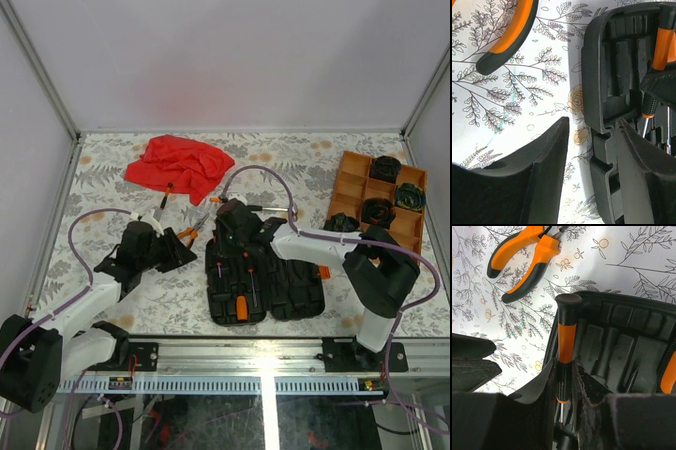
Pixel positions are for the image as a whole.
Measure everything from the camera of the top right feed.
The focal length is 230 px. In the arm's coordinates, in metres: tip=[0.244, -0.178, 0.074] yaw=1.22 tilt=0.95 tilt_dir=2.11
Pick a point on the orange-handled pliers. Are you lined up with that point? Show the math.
Orange-handled pliers: at (522, 11)
Going straight down, the gripper lands at: (543, 103)
Error right in the image ≈ -0.022 m
Error up in the image ≈ 0.072 m
Image right, in the arm's axes = (cos(yaw), sin(yaw)) = (cos(1.22), sin(1.22)) = (0.344, 0.939)
Image up, in the arm's axes = (-sin(yaw), cos(yaw)) = (-0.939, 0.344)
Move = error right * image right + error up * image up = -0.022 * (0.344, 0.939) + 0.072 * (-0.939, 0.344) = (-0.075, 0.004) m
New position = tip + move = (0.244, -0.178) + (-0.075, 0.004) = (0.169, -0.174) m
Distance to move = sqrt((-0.075)^2 + 0.004^2) = 0.075 m
Lined up (within 0.02 m)? 0.075 >= 0.02, so no
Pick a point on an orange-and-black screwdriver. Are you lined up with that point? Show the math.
Orange-and-black screwdriver: at (663, 48)
Going straight down, the gripper lands at: (543, 103)
Error right in the image ≈ 0.059 m
Error up in the image ≈ 0.046 m
Image right, in the arm's axes = (cos(yaw), sin(yaw)) = (cos(1.22), sin(1.22)) = (0.344, 0.939)
Image up, in the arm's axes = (-sin(yaw), cos(yaw)) = (-0.939, 0.344)
Move = error right * image right + error up * image up = 0.059 * (0.344, 0.939) + 0.046 * (-0.939, 0.344) = (-0.023, 0.071) m
New position = tip + move = (0.244, -0.178) + (-0.023, 0.071) = (0.221, -0.107) m
Distance to move = sqrt((-0.023)^2 + 0.071^2) = 0.075 m
Lined up (within 0.02 m)? 0.075 >= 0.02, so no
